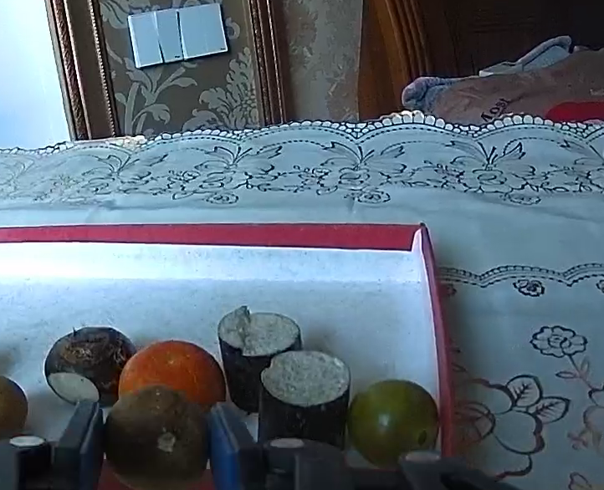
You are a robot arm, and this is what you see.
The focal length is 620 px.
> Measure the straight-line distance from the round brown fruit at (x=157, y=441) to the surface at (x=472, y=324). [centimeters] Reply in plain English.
A string stretched from the round brown fruit at (x=157, y=441) to the surface at (x=472, y=324) would measure 22 centimeters.
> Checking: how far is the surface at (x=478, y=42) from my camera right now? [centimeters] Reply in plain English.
The depth of the surface at (x=478, y=42) is 136 centimeters.
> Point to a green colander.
I'd need a view that shows the green colander, and this one doesn't.
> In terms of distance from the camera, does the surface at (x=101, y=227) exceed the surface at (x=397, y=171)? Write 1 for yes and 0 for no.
0
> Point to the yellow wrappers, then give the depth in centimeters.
I'd need a view that shows the yellow wrappers, and this one doesn't.
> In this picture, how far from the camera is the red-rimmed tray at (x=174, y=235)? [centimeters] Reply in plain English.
The z-distance from the camera to the red-rimmed tray at (x=174, y=235) is 37 centimeters.
